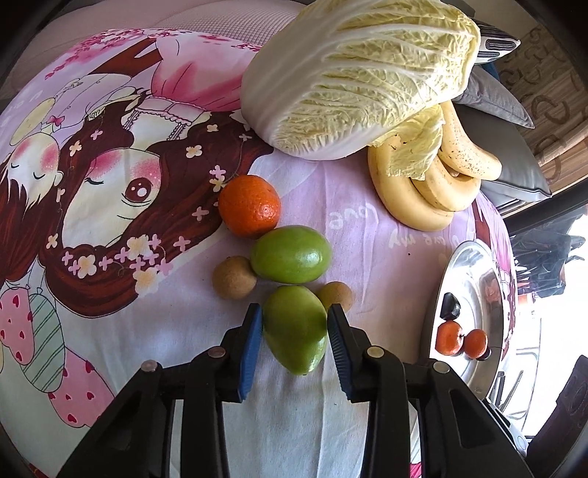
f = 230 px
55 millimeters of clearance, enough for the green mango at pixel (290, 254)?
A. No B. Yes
B.
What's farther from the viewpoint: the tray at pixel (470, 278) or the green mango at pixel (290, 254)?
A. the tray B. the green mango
A.
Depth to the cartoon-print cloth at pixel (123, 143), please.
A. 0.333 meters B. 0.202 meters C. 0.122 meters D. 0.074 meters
C.
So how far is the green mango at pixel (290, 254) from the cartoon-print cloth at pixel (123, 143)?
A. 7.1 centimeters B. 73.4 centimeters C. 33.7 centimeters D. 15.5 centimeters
D.
